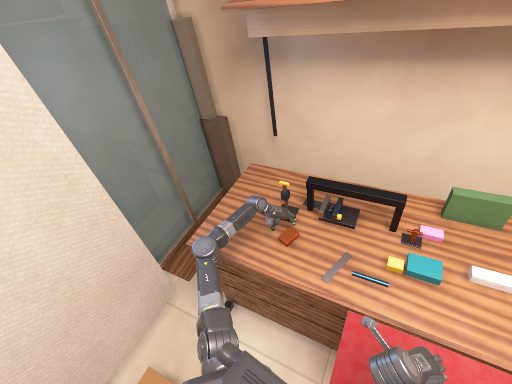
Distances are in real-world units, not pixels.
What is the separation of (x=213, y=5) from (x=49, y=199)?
55.78 inches

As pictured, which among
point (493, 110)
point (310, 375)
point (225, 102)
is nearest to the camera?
point (493, 110)

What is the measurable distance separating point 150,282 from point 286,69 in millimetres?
1617

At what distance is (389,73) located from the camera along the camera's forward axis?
140.2 centimetres

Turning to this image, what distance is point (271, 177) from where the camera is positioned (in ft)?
5.39

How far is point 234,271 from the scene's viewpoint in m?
1.42

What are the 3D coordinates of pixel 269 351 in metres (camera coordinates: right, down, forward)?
(0.082, 0.974, 1.586)

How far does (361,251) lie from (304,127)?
1018 millimetres

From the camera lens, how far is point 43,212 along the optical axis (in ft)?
3.45

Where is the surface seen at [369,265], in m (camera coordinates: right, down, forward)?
(0.486, 0.315, 1.112)

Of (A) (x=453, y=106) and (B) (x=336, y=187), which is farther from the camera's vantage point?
(A) (x=453, y=106)

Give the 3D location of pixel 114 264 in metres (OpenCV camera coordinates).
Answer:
(-0.765, 0.392, 1.404)

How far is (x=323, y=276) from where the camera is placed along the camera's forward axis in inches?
43.20

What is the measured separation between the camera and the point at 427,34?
1227mm

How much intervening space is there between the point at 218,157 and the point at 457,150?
5.704ft

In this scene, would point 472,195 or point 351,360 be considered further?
point 472,195

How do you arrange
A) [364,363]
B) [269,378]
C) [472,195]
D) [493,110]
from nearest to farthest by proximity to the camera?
[269,378] → [364,363] → [472,195] → [493,110]

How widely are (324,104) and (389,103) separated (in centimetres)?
37.9

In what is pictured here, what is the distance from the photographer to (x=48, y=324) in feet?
3.82

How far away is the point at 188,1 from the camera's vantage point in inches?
65.00

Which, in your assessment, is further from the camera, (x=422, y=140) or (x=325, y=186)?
(x=422, y=140)

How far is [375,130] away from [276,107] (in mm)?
682

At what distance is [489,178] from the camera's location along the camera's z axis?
151.8cm
